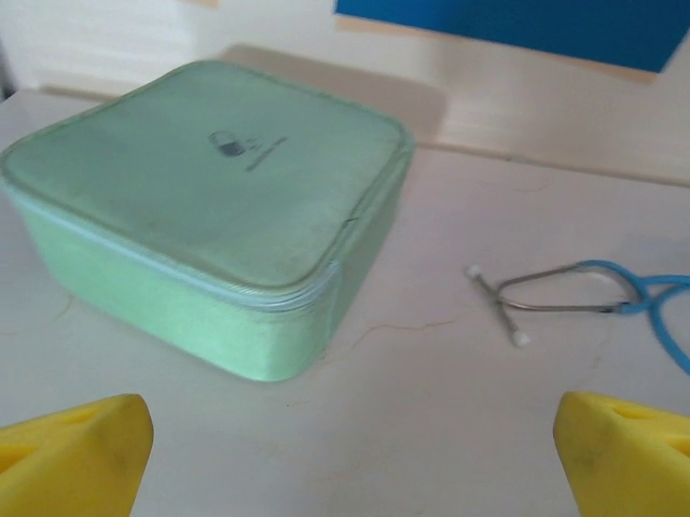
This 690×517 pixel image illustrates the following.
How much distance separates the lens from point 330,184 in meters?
0.30

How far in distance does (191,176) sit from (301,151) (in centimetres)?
8.6

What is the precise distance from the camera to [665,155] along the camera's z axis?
605 mm

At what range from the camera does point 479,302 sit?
0.37m

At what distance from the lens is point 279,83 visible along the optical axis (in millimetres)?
402

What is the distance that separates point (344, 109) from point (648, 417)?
1.160 feet

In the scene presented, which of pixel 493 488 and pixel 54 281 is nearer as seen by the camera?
pixel 493 488

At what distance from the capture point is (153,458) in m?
0.24

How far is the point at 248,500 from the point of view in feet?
0.75

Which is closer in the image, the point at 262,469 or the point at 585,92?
the point at 262,469

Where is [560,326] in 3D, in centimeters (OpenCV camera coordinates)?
(18.4, 5.9, 36.1)

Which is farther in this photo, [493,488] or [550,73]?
[550,73]

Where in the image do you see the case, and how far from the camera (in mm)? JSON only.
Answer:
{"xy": [204, 204], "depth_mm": 262}

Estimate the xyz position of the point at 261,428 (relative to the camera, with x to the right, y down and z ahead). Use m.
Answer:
(-0.051, 0.104, 0.258)

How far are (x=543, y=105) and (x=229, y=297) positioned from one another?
51.3cm

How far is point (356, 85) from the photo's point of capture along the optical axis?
20.97 inches

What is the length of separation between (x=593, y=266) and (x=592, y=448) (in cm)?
39.9

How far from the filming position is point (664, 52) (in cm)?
50.8
